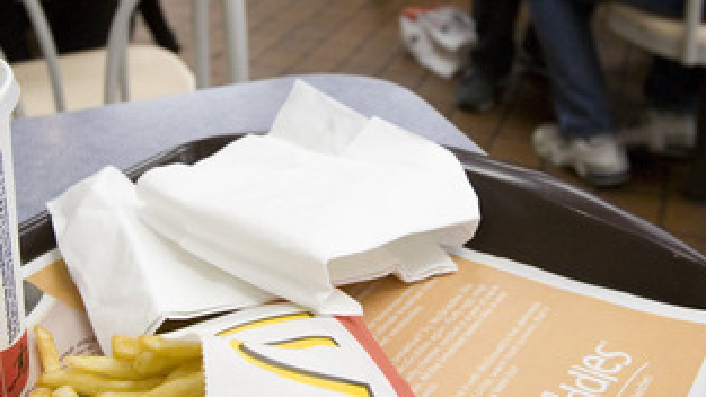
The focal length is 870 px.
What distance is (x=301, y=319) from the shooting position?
565 mm

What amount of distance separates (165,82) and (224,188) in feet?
3.98

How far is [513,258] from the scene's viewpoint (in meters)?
0.68

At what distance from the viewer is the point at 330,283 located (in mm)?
596

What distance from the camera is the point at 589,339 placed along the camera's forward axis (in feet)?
1.91

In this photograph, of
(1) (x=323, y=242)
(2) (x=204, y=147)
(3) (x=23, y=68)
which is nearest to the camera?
(1) (x=323, y=242)

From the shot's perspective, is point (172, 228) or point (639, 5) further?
point (639, 5)

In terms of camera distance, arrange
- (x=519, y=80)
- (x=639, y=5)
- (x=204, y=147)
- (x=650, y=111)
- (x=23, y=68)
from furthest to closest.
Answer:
(x=519, y=80), (x=650, y=111), (x=639, y=5), (x=23, y=68), (x=204, y=147)

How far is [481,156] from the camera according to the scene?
0.77 m

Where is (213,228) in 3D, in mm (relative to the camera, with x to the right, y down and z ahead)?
(-104, 22, 644)

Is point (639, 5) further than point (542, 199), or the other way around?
point (639, 5)

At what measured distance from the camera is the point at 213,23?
432 centimetres

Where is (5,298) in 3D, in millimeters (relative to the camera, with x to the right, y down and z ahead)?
(-216, 62, 537)

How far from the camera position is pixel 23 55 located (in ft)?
9.29

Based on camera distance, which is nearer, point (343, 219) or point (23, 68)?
point (343, 219)

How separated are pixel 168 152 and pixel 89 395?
1.12 ft

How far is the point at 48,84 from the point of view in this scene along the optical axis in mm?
1900

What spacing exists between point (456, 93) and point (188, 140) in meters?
2.75

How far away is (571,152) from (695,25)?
2.12ft

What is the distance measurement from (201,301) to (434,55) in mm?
3306

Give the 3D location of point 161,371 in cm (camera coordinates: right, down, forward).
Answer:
(-12, 11, 53)

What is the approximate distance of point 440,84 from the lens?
3.69 m

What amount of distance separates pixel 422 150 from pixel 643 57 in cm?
349
